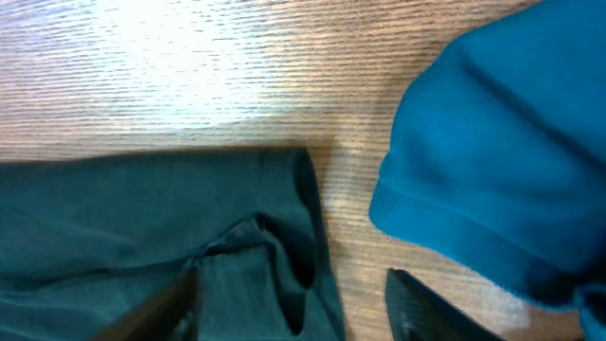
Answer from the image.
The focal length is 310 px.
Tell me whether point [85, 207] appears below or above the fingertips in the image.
above
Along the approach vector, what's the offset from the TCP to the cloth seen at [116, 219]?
about 7.7 cm
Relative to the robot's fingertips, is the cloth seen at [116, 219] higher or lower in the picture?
higher
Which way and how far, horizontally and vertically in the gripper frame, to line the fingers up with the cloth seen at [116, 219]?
10.7 cm left, 2.9 cm down
